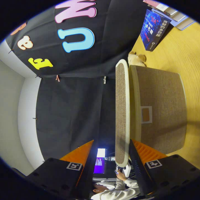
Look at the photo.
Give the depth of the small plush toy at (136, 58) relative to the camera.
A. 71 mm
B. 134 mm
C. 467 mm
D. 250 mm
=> C. 467 mm
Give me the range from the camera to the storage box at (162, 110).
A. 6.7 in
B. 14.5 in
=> A. 6.7 in
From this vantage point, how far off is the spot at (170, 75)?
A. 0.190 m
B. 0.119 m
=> A. 0.190 m
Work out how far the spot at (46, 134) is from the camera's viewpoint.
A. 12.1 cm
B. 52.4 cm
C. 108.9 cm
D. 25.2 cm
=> C. 108.9 cm
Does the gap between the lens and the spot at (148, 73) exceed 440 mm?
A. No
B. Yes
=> A. No
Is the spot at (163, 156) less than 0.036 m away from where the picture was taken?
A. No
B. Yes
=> A. No
